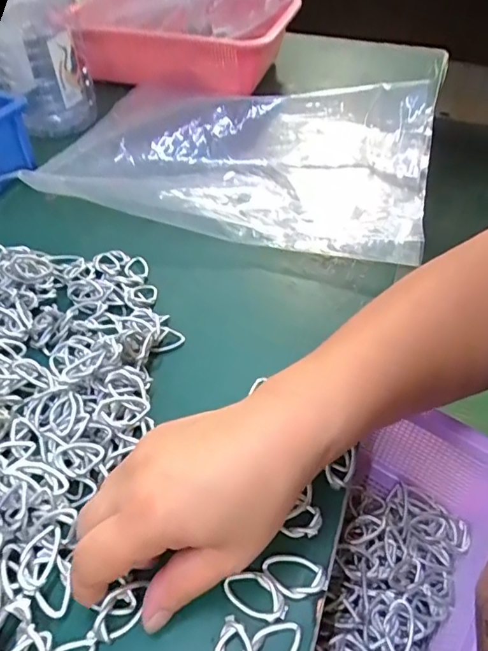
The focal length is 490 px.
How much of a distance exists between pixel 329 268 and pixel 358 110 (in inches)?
9.13

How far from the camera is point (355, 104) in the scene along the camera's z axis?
1.760 ft

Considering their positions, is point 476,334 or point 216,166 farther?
point 216,166

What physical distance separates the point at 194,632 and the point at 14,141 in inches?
18.41

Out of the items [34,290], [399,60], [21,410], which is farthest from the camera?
[399,60]

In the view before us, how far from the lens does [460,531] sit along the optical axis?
0.35m

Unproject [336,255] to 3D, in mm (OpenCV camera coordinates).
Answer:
(80, -61, 424)

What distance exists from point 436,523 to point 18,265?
371 mm

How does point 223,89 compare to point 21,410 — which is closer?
point 21,410

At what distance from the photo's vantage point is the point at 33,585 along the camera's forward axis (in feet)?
0.79

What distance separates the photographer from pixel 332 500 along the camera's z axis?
0.914 feet

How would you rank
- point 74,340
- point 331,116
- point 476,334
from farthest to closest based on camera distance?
point 331,116, point 74,340, point 476,334

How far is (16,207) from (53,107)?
0.16m

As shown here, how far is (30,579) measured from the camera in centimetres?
24.1

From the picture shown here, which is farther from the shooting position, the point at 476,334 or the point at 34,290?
the point at 34,290

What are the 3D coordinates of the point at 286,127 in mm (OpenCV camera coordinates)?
(50, -234, 576)

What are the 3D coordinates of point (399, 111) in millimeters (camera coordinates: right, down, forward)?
(164, -225, 515)

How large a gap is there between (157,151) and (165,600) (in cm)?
43.3

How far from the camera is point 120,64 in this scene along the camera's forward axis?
0.64m

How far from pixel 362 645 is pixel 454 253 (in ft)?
0.80

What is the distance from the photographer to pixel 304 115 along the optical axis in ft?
1.82

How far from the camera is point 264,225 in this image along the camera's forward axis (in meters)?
0.45

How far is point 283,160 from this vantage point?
0.53 metres
